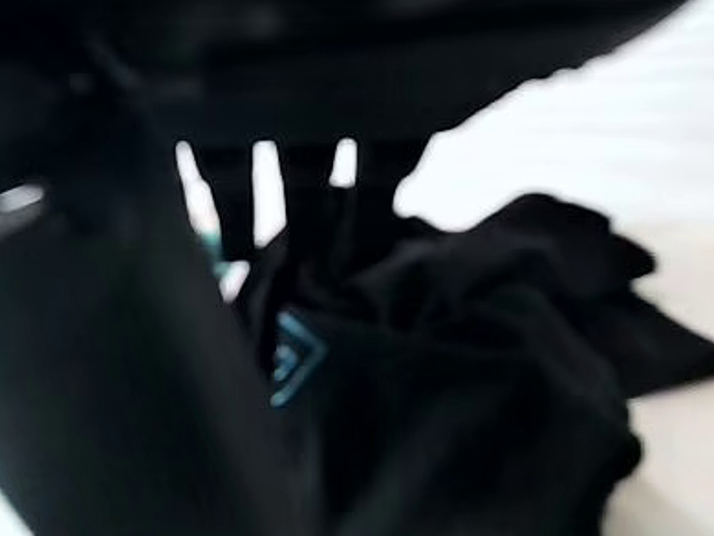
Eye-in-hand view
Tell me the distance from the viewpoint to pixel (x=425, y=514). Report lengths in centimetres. 20.0 cm.
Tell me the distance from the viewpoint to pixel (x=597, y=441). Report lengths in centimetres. 22.0 cm.
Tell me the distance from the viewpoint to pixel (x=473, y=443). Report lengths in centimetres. 21.3 cm.
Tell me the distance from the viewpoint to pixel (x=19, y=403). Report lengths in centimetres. 5.5 cm.
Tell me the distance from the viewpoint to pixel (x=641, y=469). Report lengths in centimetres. 23.3 cm.
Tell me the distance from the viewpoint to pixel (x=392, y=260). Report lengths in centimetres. 24.9 cm.
